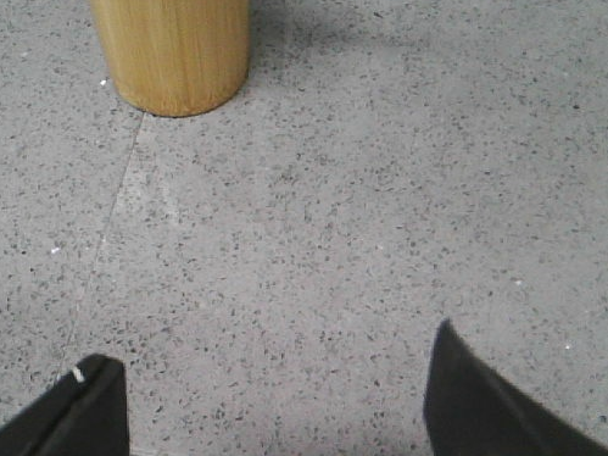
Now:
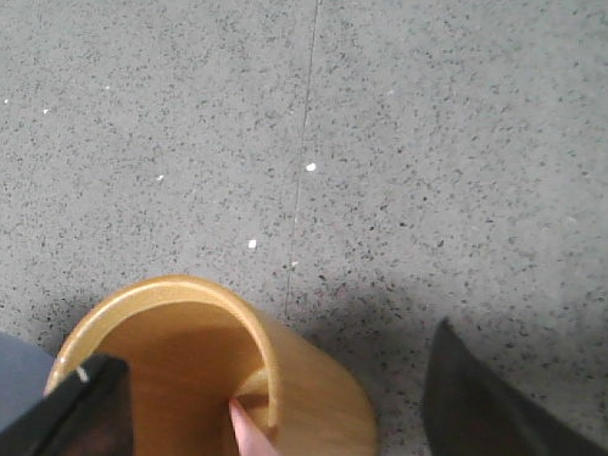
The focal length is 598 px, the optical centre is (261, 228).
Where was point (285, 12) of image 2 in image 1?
out of view
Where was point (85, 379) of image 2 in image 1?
on the gripper
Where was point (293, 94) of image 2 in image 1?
out of view
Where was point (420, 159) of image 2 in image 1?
out of view
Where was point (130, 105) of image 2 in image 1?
out of view
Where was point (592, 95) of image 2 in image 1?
out of view
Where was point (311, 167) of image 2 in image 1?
out of view
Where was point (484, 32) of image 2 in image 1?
out of view
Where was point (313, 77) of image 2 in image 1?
out of view
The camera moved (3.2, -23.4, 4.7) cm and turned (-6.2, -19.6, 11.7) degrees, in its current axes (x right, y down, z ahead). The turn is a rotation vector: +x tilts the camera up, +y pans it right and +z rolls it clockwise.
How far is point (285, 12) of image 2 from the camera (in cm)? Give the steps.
Same point in image 1: out of view, so can't triangulate
Depth ≈ 39.5 cm
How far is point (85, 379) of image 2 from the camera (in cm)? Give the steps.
Same point in image 1: it moves with the camera, so can't triangulate
Depth ≈ 9.9 cm
